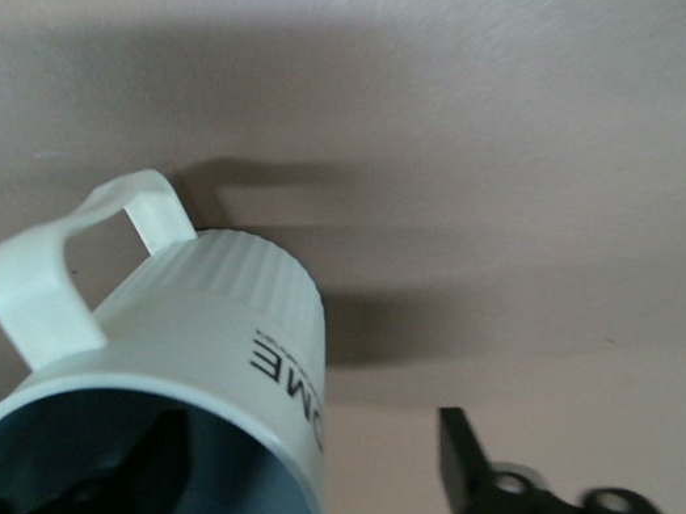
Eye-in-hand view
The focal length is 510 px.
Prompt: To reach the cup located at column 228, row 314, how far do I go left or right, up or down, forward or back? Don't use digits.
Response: left: two centimetres, up: four centimetres and back: two centimetres

